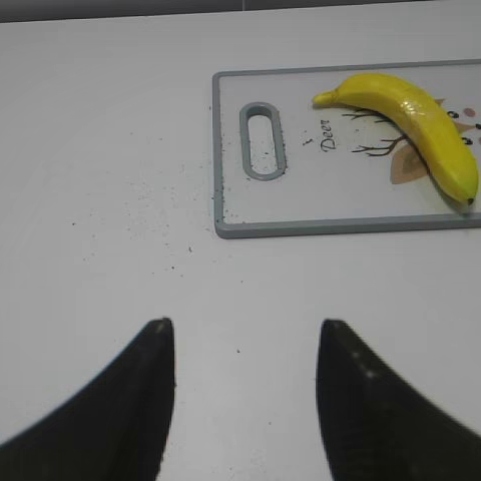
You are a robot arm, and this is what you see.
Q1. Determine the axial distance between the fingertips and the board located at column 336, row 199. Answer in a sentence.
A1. The fingertips would draw level with the board located at column 336, row 199 after a forward move of 307 mm.

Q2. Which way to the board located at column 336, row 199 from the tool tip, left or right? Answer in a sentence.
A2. Measured against the claw, the board located at column 336, row 199 lies right.

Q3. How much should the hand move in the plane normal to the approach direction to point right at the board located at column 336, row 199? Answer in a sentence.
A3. To line the gripper up with the board located at column 336, row 199 in its own frame, it should move 82 mm to the right and 56 mm down.

